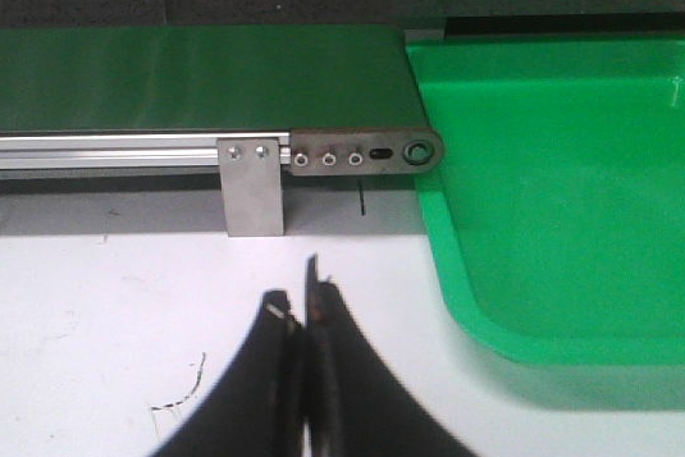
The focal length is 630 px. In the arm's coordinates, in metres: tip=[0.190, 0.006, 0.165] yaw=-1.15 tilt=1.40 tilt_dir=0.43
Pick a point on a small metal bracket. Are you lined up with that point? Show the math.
Small metal bracket: pixel (247, 159)
Spot straight below the gripper: below the picture
Offset right in the picture ≈ -0.033 m
Offset up in the picture ≈ 0.209 m
Picture right, in the arm's axes = (cos(yaw), sin(yaw)) = (cos(-1.15), sin(-1.15)) = (0.408, -0.913)
Picture up, in the arm's axes = (-sin(yaw), cos(yaw)) = (0.913, 0.408)
Move = offset right × picture right + offset up × picture up = -0.033 × (0.408, -0.913) + 0.209 × (0.913, 0.408) = (0.177, 0.115) m
New position = tip + move = (0.190, 0.006) + (0.177, 0.115) = (0.367, 0.121) m
Distance to move = √(0.177² + 0.115²) = 0.211 m
Lined up (within 0.02 m)? 0.211 ≥ 0.02, so no
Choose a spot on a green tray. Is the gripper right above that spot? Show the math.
Green tray: pixel (564, 200)
Spot straight below the gripper: below the picture
Offset right in the picture ≈ 0.154 m
Offset up in the picture ≈ 0.240 m
Picture right, in the arm's axes = (cos(yaw), sin(yaw)) = (cos(-1.15), sin(-1.15)) = (0.408, -0.913)
Picture up, in the arm's axes = (-sin(yaw), cos(yaw)) = (0.913, 0.408)
Move = offset right × picture right + offset up × picture up = 0.154 × (0.408, -0.913) + 0.240 × (0.913, 0.408) = (0.282, -0.043) m
New position = tip + move = (0.190, 0.006) + (0.282, -0.043) = (0.472, -0.037) m
Distance to move = √(0.282² + (-0.043)²) = 0.285 m
Lined up (within 0.02 m)? 0.285 ≥ 0.02, so no
